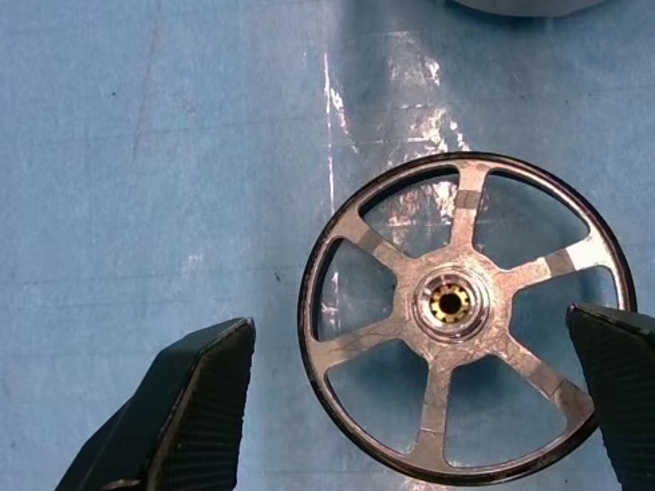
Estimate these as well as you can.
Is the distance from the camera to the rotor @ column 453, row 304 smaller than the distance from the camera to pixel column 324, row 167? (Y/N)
Y
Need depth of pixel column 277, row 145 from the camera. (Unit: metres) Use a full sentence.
Pixel column 277, row 145 lies at roughly 0.165 metres from the camera.
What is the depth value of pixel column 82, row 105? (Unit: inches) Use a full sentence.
The estimated depth of pixel column 82, row 105 from the camera is 7.0 inches.
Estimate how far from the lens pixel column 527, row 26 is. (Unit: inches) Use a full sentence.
Seen from the camera, pixel column 527, row 26 lies at a depth of 5.9 inches.
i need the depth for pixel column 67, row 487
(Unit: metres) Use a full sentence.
Seen from the camera, pixel column 67, row 487 lies at a depth of 0.063 metres.
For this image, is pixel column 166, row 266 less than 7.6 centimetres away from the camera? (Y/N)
N
